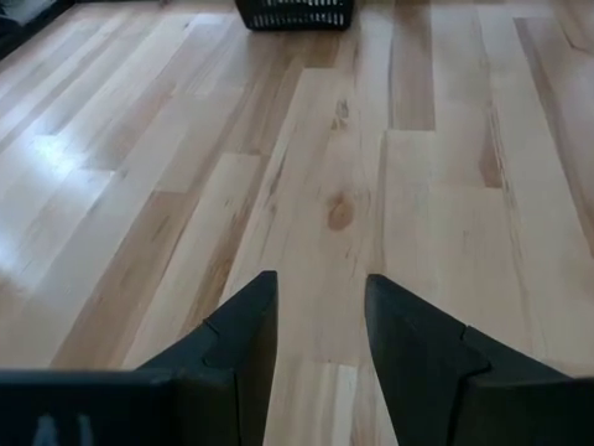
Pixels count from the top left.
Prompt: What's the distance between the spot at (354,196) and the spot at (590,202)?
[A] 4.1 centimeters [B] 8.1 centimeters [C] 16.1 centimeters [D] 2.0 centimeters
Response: C

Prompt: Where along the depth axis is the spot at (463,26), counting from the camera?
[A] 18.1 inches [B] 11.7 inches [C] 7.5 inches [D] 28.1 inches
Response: A

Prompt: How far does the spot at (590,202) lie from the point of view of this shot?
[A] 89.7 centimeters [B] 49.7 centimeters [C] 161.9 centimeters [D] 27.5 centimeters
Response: D

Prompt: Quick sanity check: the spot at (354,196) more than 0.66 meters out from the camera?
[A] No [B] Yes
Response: A

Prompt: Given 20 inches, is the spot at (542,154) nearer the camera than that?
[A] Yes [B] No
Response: A

